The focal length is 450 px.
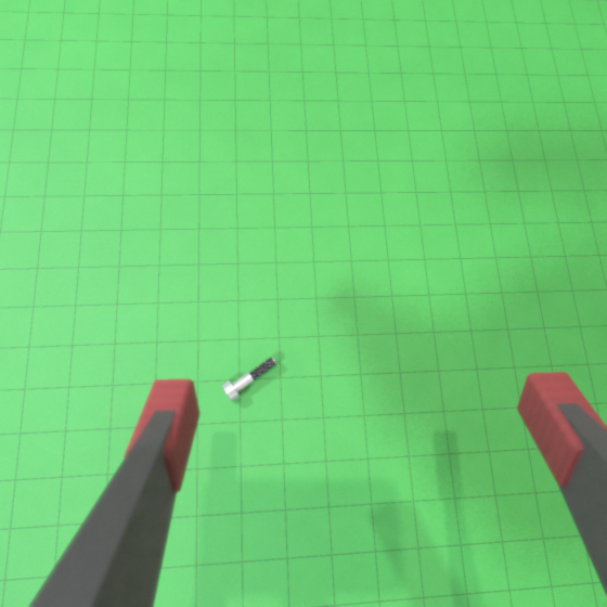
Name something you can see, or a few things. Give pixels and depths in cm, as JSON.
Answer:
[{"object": "bolt", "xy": [246, 379], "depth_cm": 15.7}]

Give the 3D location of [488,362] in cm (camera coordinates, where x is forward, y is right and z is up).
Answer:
(17.1, 7.0, -2.2)

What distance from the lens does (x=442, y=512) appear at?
0.513ft

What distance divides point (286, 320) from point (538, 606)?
0.419 feet

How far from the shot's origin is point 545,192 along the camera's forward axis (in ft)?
0.630

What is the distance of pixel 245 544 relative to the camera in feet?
0.490

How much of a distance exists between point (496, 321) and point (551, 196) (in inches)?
2.44

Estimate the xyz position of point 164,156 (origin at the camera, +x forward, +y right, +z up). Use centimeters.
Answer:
(18.4, -5.6, 5.9)

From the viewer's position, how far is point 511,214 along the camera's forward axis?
18.8cm

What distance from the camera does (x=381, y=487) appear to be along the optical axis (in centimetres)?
15.7

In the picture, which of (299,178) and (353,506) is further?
(299,178)

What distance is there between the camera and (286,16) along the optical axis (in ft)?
0.676

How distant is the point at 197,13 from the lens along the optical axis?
0.203 m

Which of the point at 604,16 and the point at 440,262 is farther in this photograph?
the point at 604,16

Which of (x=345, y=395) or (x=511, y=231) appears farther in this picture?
(x=511, y=231)

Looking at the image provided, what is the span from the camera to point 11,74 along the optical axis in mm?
188

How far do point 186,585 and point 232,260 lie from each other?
0.364 feet

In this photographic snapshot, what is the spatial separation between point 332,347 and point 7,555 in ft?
0.408
